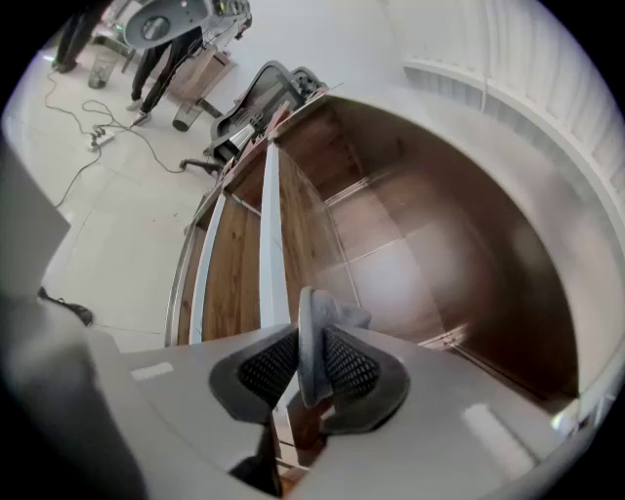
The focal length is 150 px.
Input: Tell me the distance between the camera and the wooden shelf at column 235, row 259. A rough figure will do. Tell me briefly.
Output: I'd estimate 50 centimeters.
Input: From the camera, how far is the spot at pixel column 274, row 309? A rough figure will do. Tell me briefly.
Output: 16 centimeters.
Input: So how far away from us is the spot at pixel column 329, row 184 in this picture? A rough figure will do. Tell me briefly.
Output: Around 66 centimeters.
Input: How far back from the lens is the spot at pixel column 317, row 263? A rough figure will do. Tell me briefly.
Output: Roughly 33 centimeters from the viewpoint.
